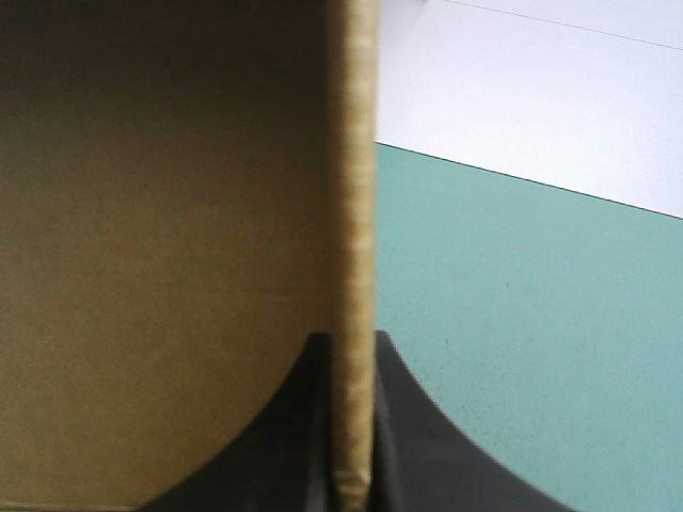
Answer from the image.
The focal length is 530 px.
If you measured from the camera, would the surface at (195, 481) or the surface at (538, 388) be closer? The surface at (195, 481).
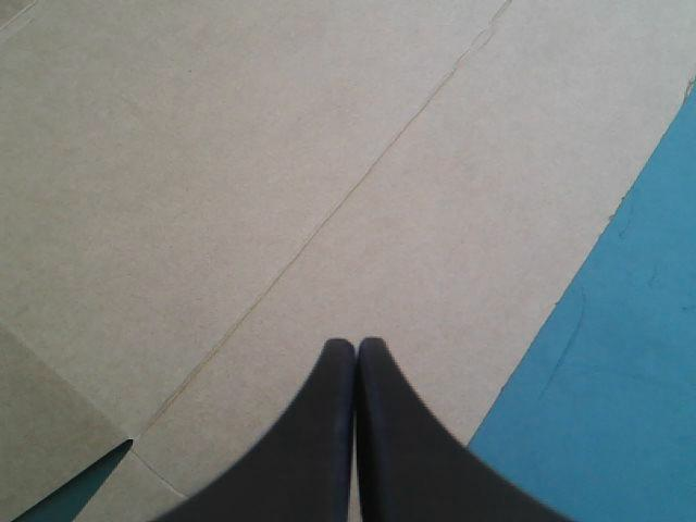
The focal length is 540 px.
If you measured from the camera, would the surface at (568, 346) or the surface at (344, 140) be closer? The surface at (568, 346).
